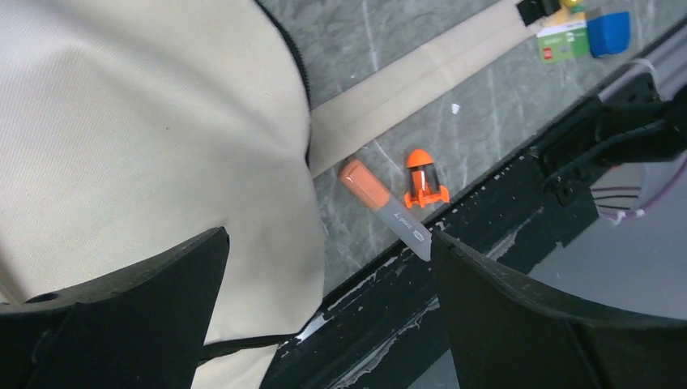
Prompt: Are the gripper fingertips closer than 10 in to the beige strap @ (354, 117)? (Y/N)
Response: Y.

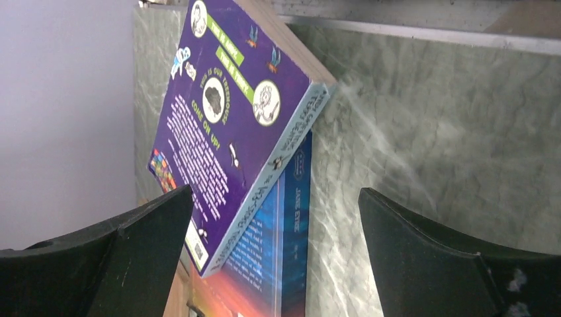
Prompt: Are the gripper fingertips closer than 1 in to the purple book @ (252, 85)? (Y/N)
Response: N.

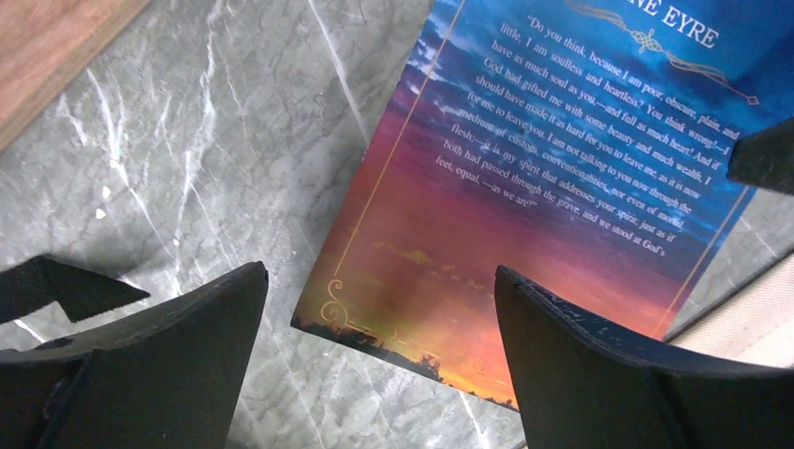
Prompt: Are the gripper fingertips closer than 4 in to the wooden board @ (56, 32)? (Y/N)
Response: N.

